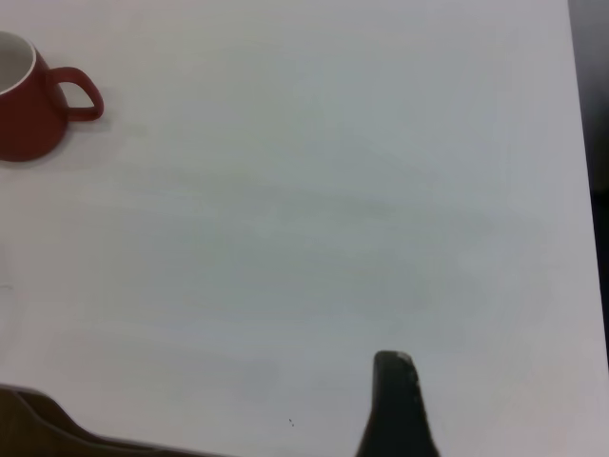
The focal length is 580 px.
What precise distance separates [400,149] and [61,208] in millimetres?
321

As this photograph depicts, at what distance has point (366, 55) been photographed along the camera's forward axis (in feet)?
2.04

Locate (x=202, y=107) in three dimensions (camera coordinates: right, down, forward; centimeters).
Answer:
(-9.8, -12.7, 58.3)

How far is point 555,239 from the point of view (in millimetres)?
527

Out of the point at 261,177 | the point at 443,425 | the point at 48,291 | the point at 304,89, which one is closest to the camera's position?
the point at 443,425

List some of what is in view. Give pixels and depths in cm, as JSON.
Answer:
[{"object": "red cup", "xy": [29, 105], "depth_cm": 48.9}]

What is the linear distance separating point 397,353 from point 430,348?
0.03 m

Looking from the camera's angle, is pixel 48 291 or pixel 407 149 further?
pixel 407 149

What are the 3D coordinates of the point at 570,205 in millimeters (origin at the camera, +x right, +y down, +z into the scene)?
(253, -26, 544)

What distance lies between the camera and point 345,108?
589 mm

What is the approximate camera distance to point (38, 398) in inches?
17.63

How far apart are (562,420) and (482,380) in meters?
0.07

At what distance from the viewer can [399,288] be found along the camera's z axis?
50.0cm

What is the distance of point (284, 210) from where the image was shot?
1.742ft

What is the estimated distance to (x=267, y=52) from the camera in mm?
620

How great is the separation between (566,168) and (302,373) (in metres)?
0.33

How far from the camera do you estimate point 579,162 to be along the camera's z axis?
567 mm

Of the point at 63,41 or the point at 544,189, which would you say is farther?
the point at 63,41
